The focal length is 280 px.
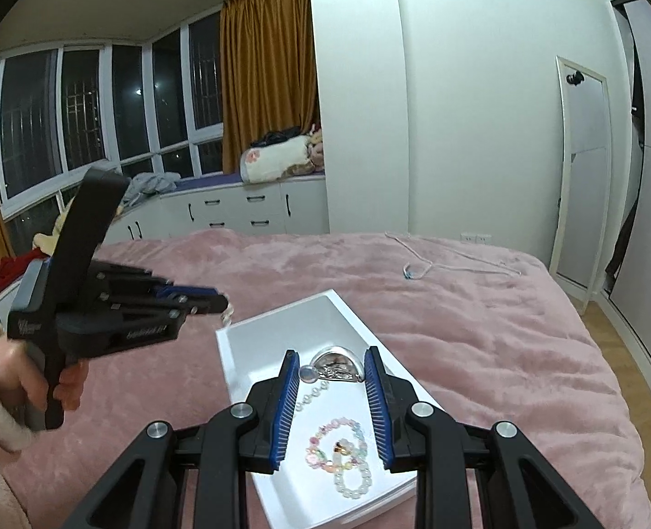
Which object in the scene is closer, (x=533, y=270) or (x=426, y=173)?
(x=533, y=270)

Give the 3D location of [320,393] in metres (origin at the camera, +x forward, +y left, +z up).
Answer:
(0.372, 0.008, -0.183)

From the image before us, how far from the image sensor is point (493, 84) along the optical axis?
920 mm

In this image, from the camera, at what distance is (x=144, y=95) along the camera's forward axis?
2094 mm

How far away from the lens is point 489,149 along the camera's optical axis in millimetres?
1067

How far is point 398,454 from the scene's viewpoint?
6.2 centimetres

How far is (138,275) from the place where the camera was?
204mm

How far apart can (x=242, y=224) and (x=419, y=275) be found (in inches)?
59.61

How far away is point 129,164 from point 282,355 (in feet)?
9.118

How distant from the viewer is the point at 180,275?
0.657 metres

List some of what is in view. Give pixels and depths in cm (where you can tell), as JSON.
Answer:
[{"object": "white tray", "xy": [242, 347], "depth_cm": 39.1}, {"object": "pastel bead bracelet", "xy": [342, 457]}, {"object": "bed", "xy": [494, 328], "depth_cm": 41.9}]

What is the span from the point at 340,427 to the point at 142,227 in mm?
2066

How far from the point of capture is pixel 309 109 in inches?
70.07

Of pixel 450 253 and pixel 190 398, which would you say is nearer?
pixel 190 398

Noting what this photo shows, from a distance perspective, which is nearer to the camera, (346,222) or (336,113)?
(336,113)

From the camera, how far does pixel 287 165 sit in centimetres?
158.2

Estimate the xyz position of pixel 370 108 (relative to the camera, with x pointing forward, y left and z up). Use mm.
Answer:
(1076, -186, 678)

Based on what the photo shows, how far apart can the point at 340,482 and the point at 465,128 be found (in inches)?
52.42
